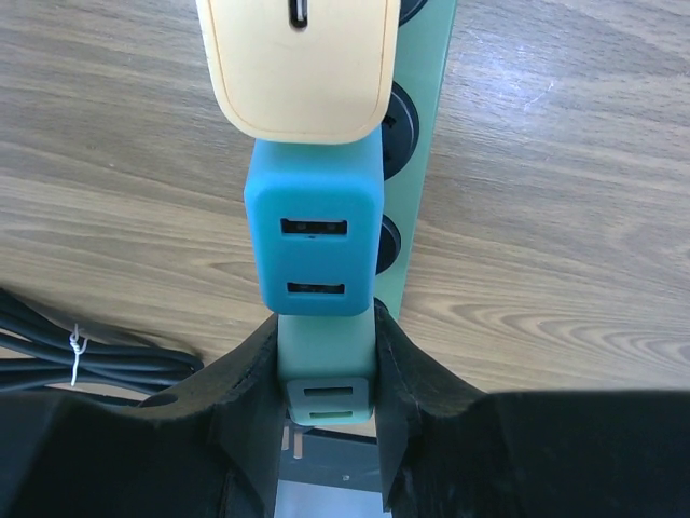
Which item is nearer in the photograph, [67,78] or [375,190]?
[375,190]

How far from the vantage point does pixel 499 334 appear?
242mm

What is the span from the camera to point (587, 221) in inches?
7.01

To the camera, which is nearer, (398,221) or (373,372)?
(373,372)

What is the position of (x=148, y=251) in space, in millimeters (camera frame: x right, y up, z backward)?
(-97, 5, -207)

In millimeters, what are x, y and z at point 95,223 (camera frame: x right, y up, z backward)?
(-117, 18, -195)

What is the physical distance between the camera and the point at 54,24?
0.132 meters

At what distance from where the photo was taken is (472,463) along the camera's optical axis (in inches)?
1.46

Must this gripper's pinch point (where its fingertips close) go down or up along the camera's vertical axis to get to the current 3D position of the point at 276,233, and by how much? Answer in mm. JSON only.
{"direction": "up", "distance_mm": 25}

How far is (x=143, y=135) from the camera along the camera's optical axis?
160 millimetres

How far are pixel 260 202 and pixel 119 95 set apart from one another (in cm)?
10.7

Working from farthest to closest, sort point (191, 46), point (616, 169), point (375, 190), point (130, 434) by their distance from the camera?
1. point (616, 169)
2. point (191, 46)
3. point (375, 190)
4. point (130, 434)

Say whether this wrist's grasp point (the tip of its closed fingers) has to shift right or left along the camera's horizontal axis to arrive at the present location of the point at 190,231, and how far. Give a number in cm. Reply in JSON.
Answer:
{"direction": "left", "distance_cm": 6.7}

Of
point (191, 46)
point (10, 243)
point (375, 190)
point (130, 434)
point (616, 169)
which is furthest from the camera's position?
point (10, 243)

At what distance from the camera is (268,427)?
0.100 meters

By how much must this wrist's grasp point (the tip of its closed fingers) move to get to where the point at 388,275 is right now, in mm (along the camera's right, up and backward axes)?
(22, 14, -26)

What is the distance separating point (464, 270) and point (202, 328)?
15.6cm

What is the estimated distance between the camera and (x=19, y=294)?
0.786ft

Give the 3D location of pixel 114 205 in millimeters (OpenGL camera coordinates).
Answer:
(-102, 25, -186)

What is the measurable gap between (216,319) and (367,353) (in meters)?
0.159

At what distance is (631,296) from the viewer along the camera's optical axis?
0.212 metres

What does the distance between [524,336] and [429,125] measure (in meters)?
0.163

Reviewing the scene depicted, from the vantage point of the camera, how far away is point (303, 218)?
0.261 ft

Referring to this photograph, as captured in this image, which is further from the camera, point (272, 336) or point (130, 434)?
point (272, 336)

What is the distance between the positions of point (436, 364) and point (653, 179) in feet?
0.427

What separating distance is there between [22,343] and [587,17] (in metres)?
0.293

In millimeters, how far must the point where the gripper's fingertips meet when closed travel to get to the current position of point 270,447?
55
